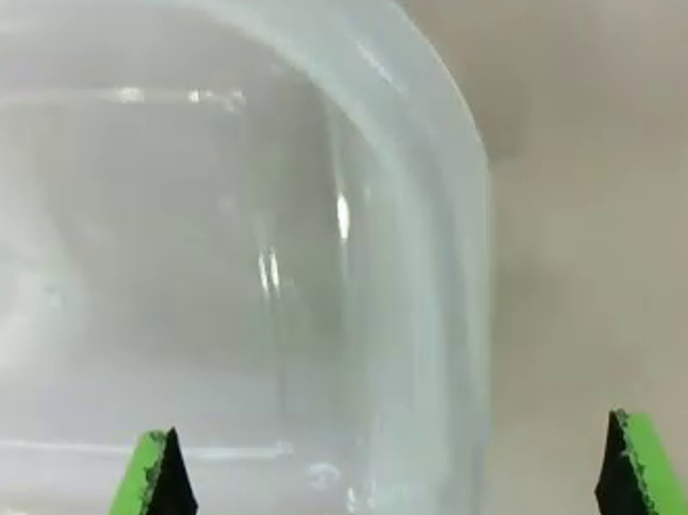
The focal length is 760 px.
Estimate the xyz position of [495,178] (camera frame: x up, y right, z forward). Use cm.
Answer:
(2.0, 3.8, 18.8)

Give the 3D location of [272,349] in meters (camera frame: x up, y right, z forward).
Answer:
(-0.026, -0.021, 0.218)

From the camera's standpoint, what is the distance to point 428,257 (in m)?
0.199

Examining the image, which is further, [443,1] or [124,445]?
[124,445]

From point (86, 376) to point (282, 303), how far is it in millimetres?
70

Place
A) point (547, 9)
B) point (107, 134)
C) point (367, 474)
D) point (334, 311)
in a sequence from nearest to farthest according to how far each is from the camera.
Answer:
point (547, 9)
point (107, 134)
point (334, 311)
point (367, 474)

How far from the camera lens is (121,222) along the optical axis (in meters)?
0.200

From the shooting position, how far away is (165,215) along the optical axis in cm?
19.9

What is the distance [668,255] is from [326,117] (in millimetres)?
100

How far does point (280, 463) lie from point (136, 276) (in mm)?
78

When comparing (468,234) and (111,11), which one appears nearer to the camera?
(111,11)

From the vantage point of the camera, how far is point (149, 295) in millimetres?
211

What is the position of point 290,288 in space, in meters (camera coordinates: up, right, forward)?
(-0.009, -0.015, 0.208)

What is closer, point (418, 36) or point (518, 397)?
point (418, 36)

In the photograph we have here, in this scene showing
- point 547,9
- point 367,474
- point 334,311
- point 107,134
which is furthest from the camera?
point 367,474

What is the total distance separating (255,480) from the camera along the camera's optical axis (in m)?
0.243

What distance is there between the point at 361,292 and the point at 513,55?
0.075 metres

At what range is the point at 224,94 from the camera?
18.2cm

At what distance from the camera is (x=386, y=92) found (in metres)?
0.178

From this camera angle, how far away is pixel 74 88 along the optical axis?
182 millimetres

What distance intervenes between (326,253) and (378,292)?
0.059 ft

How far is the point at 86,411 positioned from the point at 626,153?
0.180m

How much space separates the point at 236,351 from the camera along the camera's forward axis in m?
0.218
